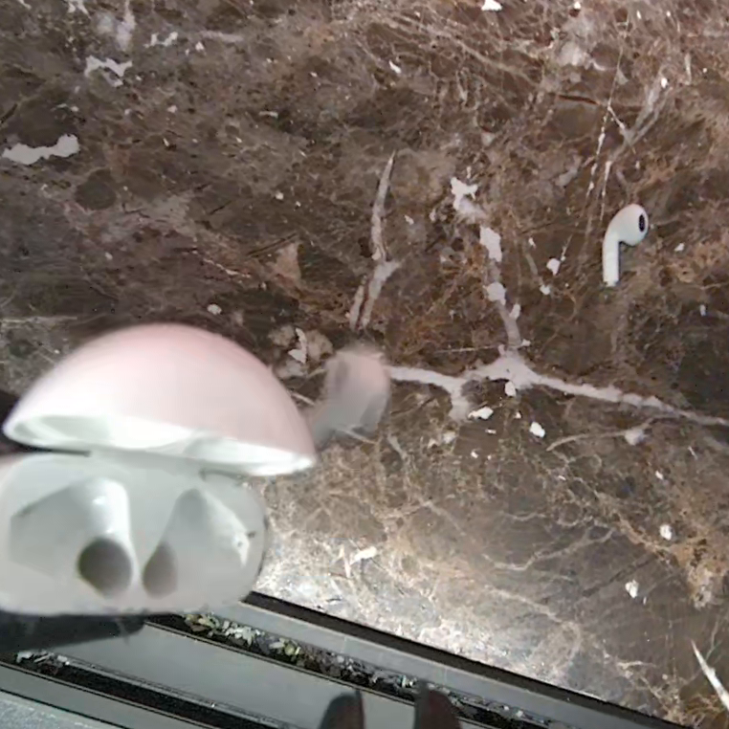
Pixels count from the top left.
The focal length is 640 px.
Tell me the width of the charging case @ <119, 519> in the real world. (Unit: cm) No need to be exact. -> I'd say 5 centimetres.
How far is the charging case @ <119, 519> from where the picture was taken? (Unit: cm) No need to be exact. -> It's roughly 10 centimetres from the lens.
